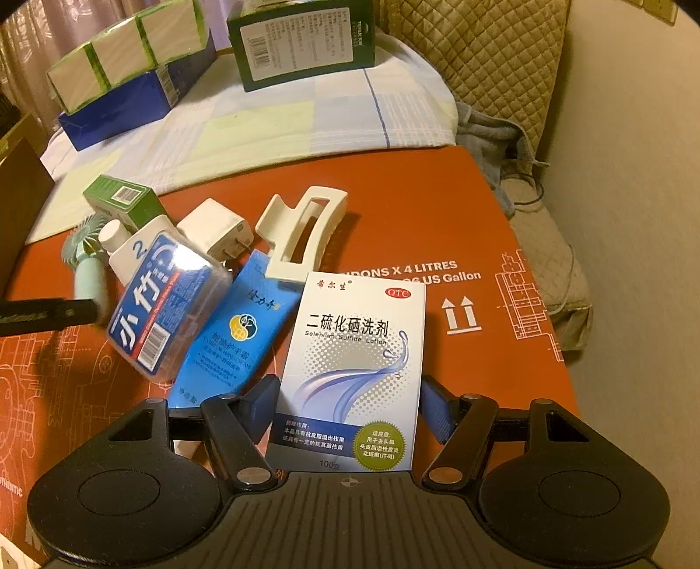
the white lotion box at pixel (354, 372) depth:
12.8cm
the checked cloth at pixel (280, 127) depth:
33.4cm
the spot at (211, 338) depth:
18.7cm
the spot at (267, 299) depth:
20.7cm
the spot at (379, 128) depth:
31.6cm
